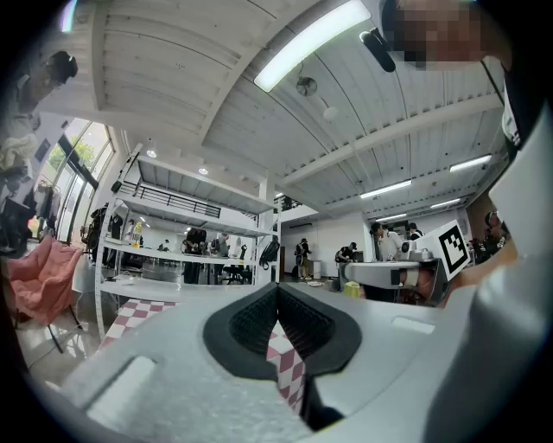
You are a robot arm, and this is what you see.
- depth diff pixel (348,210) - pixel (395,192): 5.2 feet
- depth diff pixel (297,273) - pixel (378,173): 9.4 feet
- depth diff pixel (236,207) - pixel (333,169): -1.8 feet
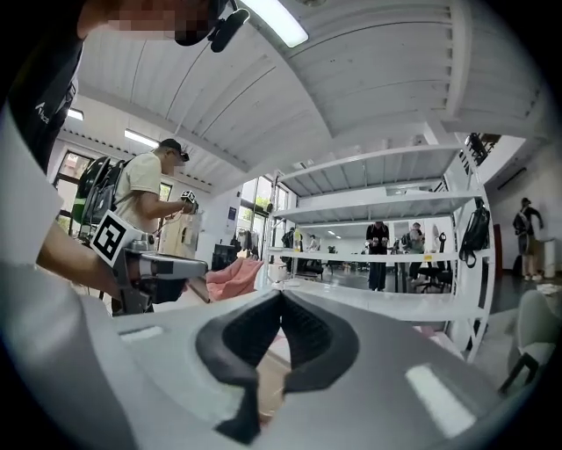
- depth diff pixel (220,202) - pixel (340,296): 11.2 feet
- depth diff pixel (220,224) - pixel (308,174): 10.0 feet
